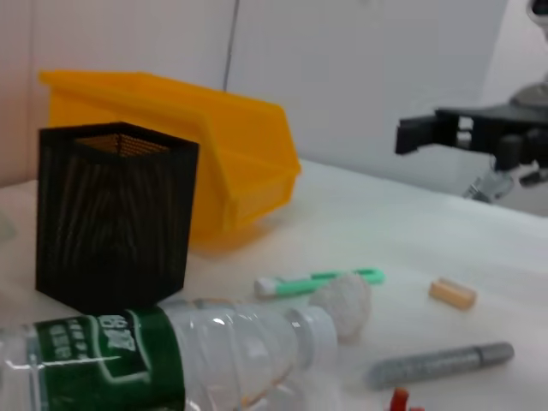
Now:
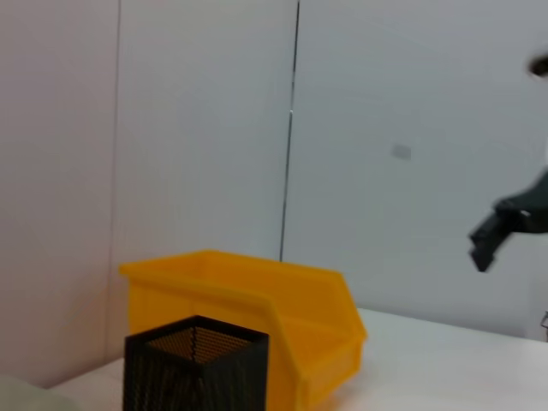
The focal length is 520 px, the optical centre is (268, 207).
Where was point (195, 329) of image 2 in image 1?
[120, 136]
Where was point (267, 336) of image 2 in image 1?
[198, 145]
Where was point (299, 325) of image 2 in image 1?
[234, 157]
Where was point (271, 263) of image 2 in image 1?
[210, 91]
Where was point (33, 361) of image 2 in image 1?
out of view
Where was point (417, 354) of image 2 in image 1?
[346, 198]
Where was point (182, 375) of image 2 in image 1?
[102, 169]
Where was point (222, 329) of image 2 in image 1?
[149, 137]
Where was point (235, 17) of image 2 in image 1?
out of view
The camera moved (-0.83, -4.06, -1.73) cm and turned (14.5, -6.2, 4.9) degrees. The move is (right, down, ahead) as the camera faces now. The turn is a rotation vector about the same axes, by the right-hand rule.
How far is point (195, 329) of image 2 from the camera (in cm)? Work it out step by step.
In image 1: (120, 136)
Lens distortion: small
Without the rotation = (120, 136) rotated by (-14.5, 6.2, -4.9) degrees = (180, 279)
Shift in y = 279 - 329 = -50 px
Pixels from centre = 279 - 207 = 72 px
Depth = (focal length · move down - pixels from centre · move ahead) / shift = (520 · (-4.06) - 72 · (-1.73)) / (-50) = (-2111.2 - (-124.56)) / (-50) = -1986.64 / (-50) = 39.7 cm
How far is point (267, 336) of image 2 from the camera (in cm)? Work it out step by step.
In image 1: (198, 145)
Lens distortion: small
Without the rotation = (198, 145) rotated by (-14.5, 6.2, -4.9) degrees = (255, 281)
Shift in y = 281 - 336 = -55 px
Pixels from centre = 281 - 207 = 74 px
Depth = (focal length · move down - pixels from centre · move ahead) / shift = (520 · (-4.06) - 74 · (-1.73)) / (-55) = (-2111.2 - (-128.02)) / (-55) = -1983.18 / (-55) = 36.1 cm
